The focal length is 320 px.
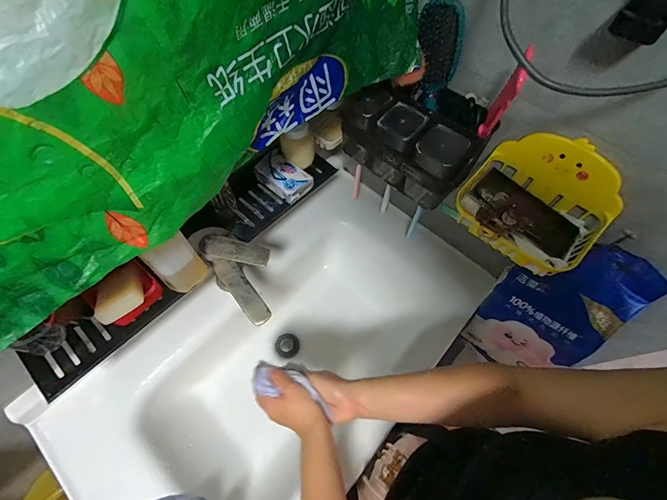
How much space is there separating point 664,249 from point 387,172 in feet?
1.305

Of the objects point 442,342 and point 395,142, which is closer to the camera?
point 395,142

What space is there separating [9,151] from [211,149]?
0.148 meters

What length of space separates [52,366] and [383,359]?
610 millimetres

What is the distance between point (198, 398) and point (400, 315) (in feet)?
1.591

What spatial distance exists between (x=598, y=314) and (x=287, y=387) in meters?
0.512

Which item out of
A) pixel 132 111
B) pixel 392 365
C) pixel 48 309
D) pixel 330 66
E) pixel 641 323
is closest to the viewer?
pixel 132 111

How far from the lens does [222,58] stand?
10.81 inches

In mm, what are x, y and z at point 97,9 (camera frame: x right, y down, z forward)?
(-139, -141, 186)

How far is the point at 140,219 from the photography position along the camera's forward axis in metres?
0.306

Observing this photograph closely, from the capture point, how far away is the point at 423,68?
0.436 metres

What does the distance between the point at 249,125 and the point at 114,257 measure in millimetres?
188

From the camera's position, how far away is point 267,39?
11.58 inches

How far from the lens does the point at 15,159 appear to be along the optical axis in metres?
0.207

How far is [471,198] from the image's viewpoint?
20.08 inches

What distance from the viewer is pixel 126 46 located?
8.21 inches

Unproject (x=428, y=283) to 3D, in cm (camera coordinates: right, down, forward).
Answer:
(22.3, 7.9, 73.9)

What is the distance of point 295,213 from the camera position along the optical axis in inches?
31.67

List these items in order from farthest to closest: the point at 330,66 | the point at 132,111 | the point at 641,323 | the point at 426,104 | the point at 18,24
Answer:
the point at 641,323
the point at 426,104
the point at 330,66
the point at 132,111
the point at 18,24

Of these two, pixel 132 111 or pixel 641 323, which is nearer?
pixel 132 111

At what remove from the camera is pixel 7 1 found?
0.160 meters

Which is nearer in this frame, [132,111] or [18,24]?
[18,24]

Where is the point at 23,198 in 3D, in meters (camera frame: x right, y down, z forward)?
(-0.225, -0.037, 0.229)
